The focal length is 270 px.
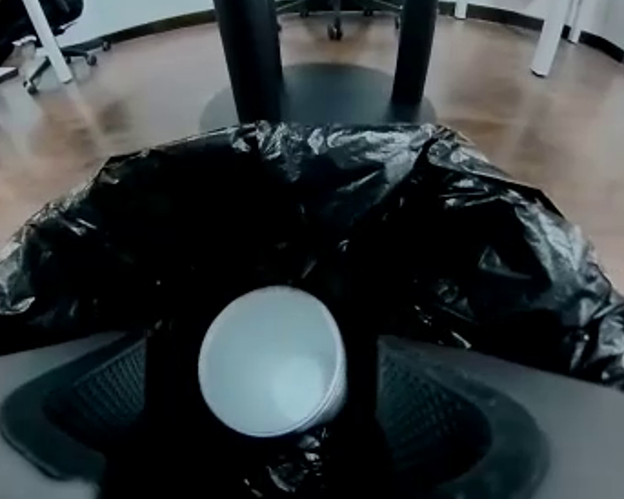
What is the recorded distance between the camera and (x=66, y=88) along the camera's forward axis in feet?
2.64

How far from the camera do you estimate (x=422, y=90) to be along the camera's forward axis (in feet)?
1.76

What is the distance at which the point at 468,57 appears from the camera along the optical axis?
0.75 m

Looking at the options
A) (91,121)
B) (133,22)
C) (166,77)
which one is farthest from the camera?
(133,22)

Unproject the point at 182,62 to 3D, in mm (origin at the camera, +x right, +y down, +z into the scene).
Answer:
(-479, -709, 815)

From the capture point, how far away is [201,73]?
0.72m

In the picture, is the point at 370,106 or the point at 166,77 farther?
the point at 166,77

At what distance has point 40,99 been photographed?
763 mm

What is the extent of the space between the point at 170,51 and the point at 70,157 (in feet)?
2.62

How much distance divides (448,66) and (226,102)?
67.1 cm

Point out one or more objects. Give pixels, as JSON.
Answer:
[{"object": "cup", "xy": [271, 361]}, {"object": "black bag", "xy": [464, 230]}]

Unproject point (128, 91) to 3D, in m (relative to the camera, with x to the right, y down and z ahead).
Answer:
(-0.616, -0.525, 0.696)

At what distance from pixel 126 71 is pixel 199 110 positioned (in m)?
0.66

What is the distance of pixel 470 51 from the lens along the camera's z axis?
787 millimetres

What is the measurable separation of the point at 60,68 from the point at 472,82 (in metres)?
1.72

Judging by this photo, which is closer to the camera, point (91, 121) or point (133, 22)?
point (91, 121)

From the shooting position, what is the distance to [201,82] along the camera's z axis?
26.91 inches

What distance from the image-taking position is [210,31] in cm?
107.4
